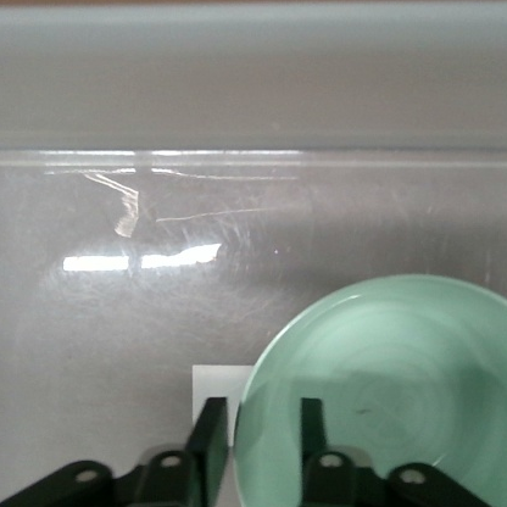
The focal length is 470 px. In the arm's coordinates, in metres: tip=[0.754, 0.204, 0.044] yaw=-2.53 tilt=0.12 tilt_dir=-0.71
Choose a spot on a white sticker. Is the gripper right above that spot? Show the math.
White sticker: pixel (212, 384)
Spot straight below the gripper: (267, 424)
Offset right in the image ≈ -0.026 m
Offset up in the image ≈ 0.011 m
Image right, in the arm's axes = (cos(yaw), sin(yaw)) = (cos(-2.53), sin(-2.53)) = (-0.819, -0.574)
Image up, in the arm's axes = (-sin(yaw), cos(yaw)) = (0.574, -0.819)
Move = offset right × image right + offset up × image up = -0.026 × (-0.819, -0.574) + 0.011 × (0.574, -0.819) = (0.028, 0.006) m
Target = tip + move = (0.754, 0.204) + (0.028, 0.006) = (0.782, 0.210) m
Length of the move = √(0.028² + 0.006²) = 0.029 m
Lined up (within 0.02 m)? 0.029 ≥ 0.02, so no
